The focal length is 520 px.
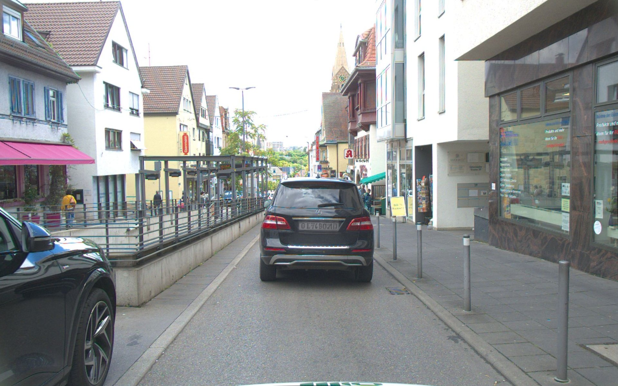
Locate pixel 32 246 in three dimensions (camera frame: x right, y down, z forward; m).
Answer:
(-1.48, 0.28, 2.73)

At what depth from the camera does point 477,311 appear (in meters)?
6.49

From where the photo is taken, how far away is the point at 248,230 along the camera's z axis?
19.0 meters

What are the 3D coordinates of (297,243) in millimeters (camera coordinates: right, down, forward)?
(-250, 790, 8034)

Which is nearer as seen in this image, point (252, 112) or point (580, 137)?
point (580, 137)

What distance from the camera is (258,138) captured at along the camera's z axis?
3794 cm

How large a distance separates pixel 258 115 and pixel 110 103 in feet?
32.5

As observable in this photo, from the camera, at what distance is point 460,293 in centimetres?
751

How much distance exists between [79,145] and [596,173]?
28346 mm

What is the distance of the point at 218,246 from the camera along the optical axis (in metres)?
12.5

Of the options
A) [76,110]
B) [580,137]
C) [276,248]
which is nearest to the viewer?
[276,248]

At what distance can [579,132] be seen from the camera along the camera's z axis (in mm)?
8959

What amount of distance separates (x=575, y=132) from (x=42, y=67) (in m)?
22.1

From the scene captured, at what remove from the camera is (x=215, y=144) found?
73794 millimetres

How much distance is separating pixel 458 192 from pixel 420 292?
35.9ft

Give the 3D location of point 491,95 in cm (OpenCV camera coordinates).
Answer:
(432, -219, 1263)

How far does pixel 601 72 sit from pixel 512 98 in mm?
4038

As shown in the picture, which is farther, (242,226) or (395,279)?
(242,226)

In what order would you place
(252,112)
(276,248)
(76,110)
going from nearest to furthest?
(276,248) < (76,110) < (252,112)

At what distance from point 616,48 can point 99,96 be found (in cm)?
2866

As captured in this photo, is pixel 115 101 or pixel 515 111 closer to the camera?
pixel 515 111

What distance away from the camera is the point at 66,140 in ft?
87.2

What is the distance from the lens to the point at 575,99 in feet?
29.4
